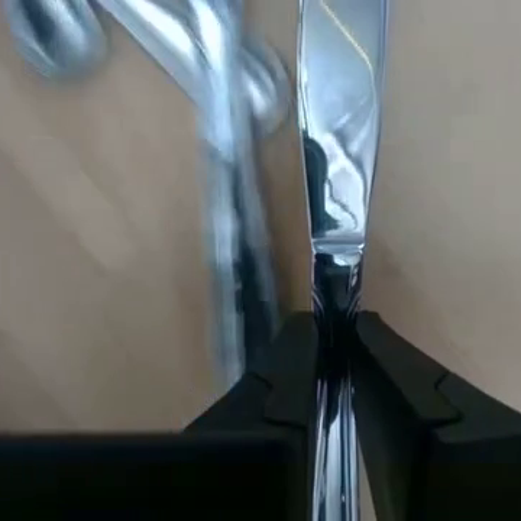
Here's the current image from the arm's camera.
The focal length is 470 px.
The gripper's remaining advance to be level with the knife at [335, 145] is seventeen millimetres.
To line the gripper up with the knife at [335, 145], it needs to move one millimetre to the right.
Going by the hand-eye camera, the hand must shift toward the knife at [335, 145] up.
